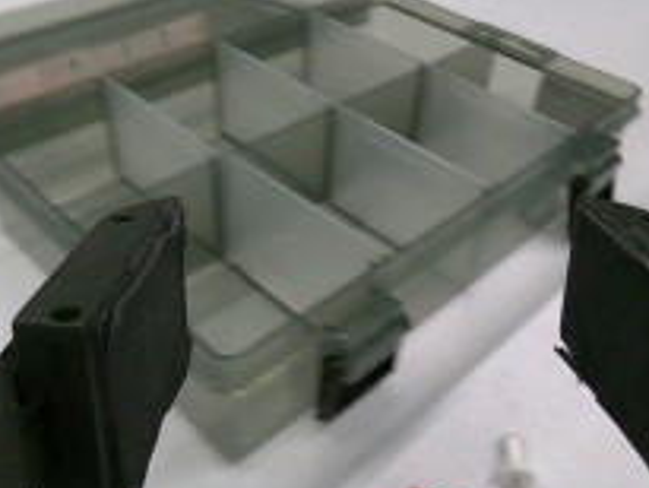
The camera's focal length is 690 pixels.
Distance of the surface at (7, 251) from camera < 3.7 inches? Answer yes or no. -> No.
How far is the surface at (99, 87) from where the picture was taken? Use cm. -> I'd say 23.6 centimeters.
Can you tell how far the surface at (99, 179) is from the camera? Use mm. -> 258 millimeters or so.
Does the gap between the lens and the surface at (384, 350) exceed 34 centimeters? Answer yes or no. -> No.
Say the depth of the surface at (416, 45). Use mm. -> It's 308 millimeters away.
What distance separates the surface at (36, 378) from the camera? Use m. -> Somewhere near 0.071 meters.
